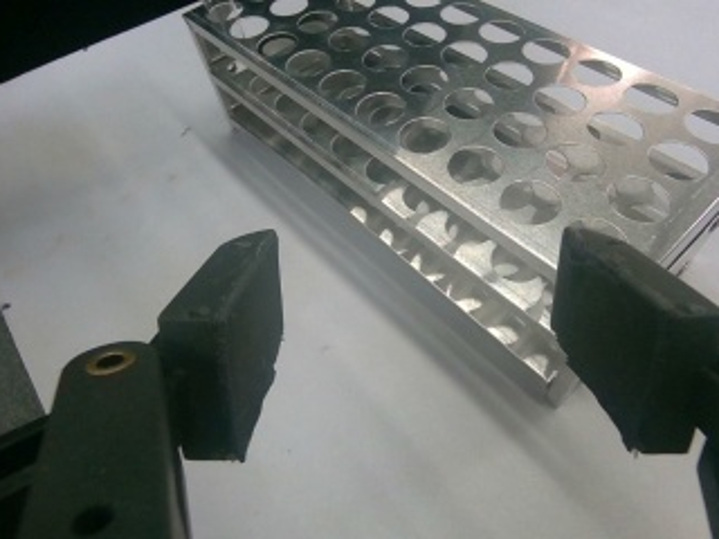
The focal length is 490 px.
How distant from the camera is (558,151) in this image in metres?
0.16

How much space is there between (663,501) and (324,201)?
193 mm

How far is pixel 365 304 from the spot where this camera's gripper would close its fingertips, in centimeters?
10.7

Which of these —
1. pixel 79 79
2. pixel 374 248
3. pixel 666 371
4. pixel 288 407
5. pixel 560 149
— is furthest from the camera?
pixel 79 79

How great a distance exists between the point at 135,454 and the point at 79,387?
1.7 centimetres

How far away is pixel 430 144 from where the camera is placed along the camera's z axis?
172 millimetres

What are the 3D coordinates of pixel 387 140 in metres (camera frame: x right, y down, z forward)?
(0.010, -0.046, 0.173)

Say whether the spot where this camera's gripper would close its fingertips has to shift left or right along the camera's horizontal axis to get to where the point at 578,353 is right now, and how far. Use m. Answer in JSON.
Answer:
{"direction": "right", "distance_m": 0.029}

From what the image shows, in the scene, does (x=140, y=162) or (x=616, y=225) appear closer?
(x=616, y=225)

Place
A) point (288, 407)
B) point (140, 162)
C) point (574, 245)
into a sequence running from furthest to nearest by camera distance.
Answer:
point (140, 162)
point (288, 407)
point (574, 245)

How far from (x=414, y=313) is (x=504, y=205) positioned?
0.08m

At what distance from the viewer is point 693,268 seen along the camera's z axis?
208 mm

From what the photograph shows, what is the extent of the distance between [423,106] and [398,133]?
1.7cm

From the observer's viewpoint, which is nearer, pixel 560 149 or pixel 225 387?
pixel 225 387

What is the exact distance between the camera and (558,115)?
16.7cm

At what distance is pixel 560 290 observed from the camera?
0.326ft

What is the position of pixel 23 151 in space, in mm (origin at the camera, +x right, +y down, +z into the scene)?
(-209, -74, 312)

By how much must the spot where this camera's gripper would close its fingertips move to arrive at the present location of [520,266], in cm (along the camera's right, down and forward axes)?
(3.9, -1.0, 4.6)

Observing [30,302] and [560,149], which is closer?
[560,149]

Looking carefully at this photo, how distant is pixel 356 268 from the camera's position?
9.05 inches

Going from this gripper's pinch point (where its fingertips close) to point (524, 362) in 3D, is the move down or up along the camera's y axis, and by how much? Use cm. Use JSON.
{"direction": "down", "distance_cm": 2.6}

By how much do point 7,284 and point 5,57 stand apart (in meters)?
0.86

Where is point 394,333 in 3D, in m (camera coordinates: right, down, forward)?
(0.015, 0.027, 0.207)

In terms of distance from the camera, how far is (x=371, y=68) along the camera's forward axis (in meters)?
0.20

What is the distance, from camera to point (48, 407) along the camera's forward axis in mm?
209

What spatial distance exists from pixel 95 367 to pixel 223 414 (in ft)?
0.06

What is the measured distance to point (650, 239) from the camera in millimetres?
134
